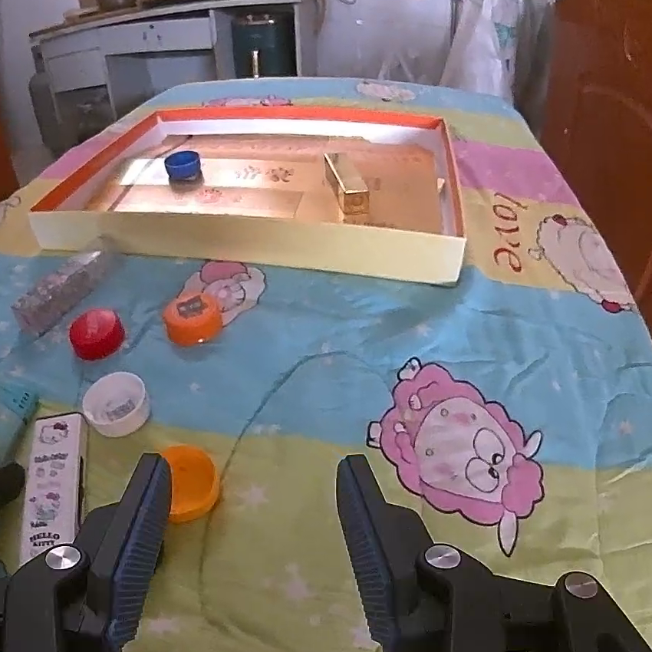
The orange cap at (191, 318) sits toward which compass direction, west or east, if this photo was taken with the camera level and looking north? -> west
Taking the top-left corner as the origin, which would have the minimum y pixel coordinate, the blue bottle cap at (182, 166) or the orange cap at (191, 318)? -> the blue bottle cap
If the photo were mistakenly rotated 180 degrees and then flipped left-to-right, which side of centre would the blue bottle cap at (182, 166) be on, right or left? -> left
